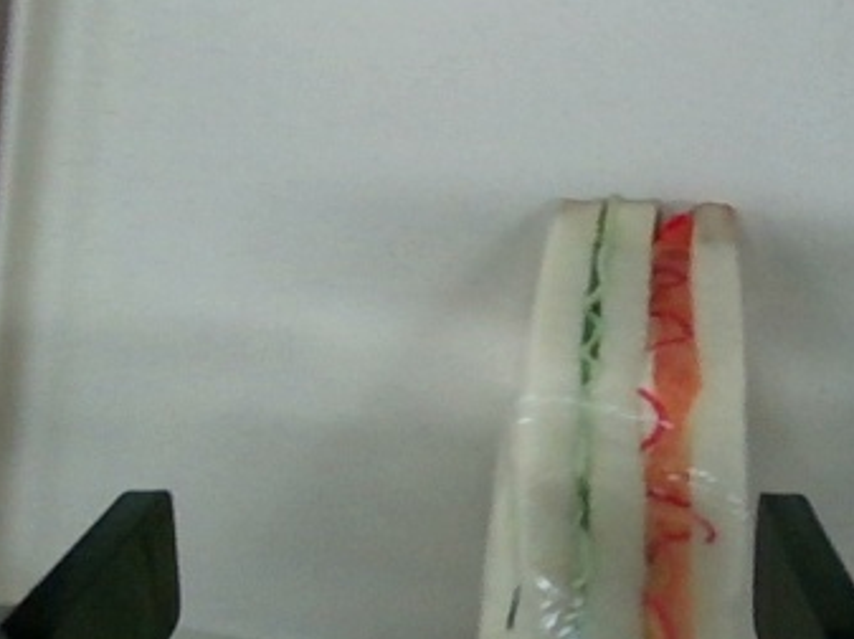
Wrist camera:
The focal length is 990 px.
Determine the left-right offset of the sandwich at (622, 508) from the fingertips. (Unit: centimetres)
2.7 centimetres to the right.
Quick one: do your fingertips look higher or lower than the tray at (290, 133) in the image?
Lower.
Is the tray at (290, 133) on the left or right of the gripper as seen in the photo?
Left.
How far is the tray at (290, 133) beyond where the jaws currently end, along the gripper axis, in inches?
4.3 inches.
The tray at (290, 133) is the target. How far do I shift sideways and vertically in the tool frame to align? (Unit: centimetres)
5.6 centimetres to the left, then 5.1 centimetres up.
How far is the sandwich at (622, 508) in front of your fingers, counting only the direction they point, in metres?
0.023 metres.
